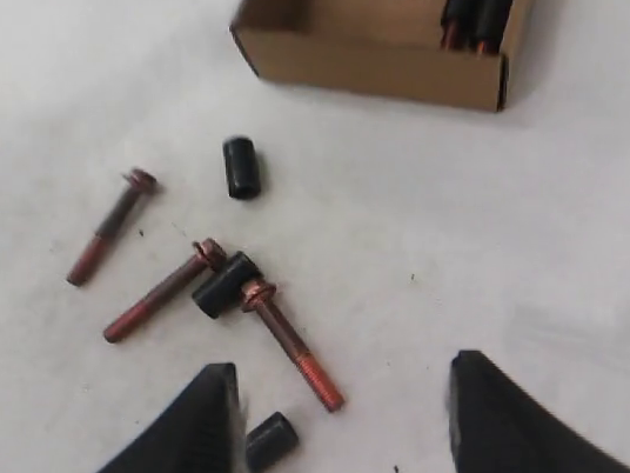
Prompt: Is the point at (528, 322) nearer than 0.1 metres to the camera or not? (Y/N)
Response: N

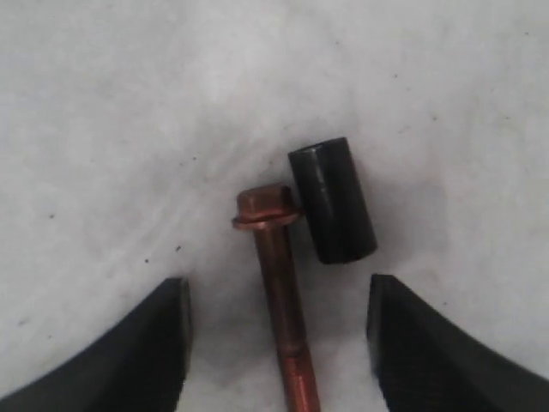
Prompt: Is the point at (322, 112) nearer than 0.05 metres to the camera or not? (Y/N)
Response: N

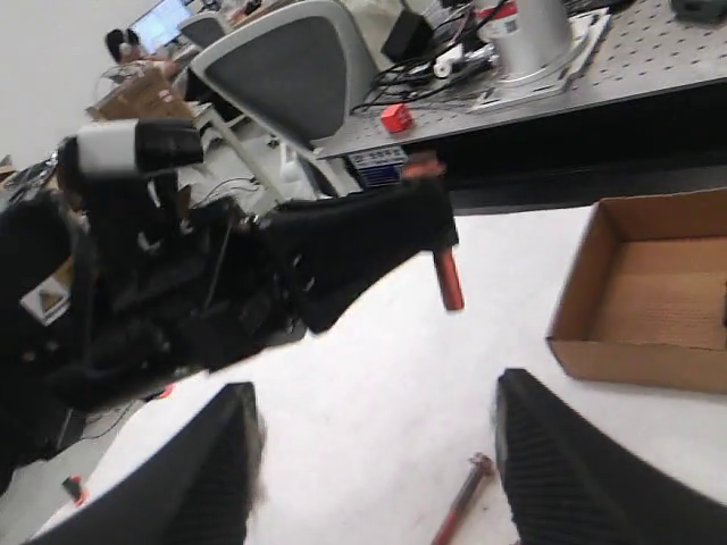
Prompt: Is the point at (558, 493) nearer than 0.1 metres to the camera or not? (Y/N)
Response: Y

